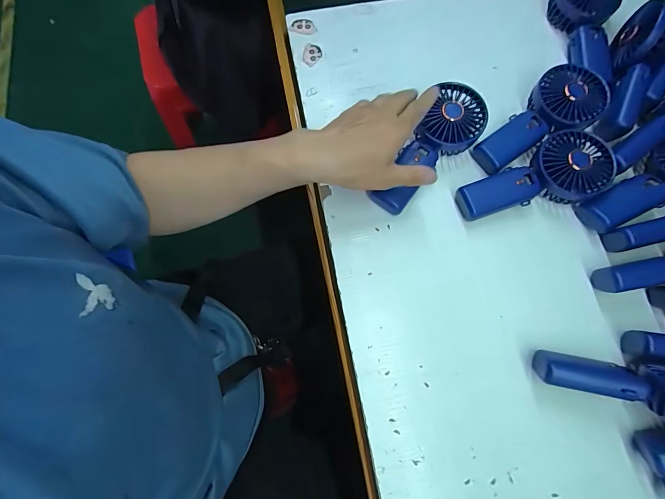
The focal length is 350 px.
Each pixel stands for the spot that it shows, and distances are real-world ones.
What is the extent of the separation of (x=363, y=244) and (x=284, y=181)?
0.128m

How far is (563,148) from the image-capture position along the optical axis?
16.57 inches

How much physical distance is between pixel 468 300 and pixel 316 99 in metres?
0.332

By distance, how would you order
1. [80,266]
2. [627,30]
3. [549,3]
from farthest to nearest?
[549,3] > [627,30] > [80,266]

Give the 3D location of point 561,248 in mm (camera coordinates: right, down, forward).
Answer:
(282, -2, 425)

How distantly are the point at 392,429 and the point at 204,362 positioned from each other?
0.764 ft

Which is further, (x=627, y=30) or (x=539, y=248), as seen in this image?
(x=627, y=30)

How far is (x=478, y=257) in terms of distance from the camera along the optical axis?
1.379 ft

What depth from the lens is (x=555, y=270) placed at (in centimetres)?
41.8

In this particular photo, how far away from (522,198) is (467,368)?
21.0 cm

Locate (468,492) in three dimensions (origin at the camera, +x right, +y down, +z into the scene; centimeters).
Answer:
(13.8, 24.6, 35.0)

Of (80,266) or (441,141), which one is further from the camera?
(441,141)

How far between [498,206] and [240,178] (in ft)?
0.983

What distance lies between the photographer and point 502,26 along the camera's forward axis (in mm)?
517

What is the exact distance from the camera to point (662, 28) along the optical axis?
429 millimetres

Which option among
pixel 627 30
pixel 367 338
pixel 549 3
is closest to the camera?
pixel 367 338

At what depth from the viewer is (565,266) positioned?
419mm

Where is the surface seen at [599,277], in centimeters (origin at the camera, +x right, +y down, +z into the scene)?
(30.9, 3.2, 39.9)

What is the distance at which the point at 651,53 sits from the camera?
0.442 metres

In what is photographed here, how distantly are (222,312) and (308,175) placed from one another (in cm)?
27.0

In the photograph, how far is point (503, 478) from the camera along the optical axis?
1.163 ft

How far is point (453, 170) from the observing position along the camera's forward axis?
17.55 inches
